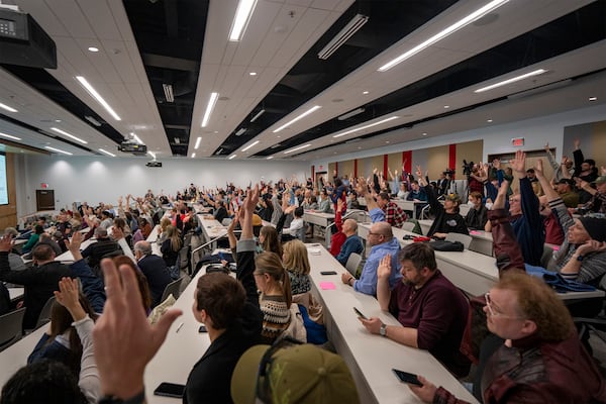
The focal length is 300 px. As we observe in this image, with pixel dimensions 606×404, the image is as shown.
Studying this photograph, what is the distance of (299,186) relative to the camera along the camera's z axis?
47.6ft

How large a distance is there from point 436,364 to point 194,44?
223 inches

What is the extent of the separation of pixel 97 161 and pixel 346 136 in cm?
1700

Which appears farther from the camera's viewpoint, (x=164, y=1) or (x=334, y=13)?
(x=164, y=1)

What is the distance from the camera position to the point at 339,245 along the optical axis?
196 inches

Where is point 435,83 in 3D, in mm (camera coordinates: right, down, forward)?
(3139, -2805, 7145)

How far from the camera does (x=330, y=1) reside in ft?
10.3

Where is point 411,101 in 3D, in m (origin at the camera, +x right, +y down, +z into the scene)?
(2.81, -2.60, 7.83)

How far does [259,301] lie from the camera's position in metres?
2.11

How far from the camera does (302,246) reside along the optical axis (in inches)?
110

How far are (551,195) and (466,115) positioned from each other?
6.59 metres

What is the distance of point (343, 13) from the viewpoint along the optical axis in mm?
3598

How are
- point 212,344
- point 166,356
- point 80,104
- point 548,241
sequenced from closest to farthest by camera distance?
point 212,344 → point 166,356 → point 548,241 → point 80,104

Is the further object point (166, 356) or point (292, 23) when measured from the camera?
point (292, 23)

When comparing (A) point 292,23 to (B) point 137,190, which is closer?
(A) point 292,23

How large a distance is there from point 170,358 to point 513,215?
3.90 m

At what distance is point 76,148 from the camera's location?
15648mm

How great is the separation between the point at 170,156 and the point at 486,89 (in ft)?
61.3

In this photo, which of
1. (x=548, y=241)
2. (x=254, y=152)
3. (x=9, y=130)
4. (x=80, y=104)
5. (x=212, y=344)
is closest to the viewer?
(x=212, y=344)

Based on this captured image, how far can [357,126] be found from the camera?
10.2 m

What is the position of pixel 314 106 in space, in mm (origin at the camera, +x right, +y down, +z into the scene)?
(289, -2372, 7512)

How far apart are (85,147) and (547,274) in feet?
60.7

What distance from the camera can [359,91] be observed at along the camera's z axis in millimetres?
6301
